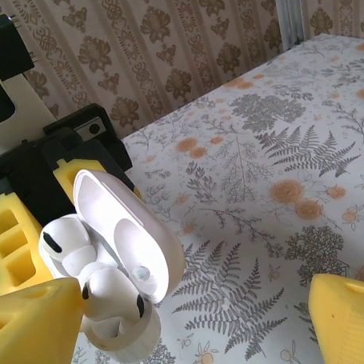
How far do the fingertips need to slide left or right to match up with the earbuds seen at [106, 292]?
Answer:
0.027m to the left
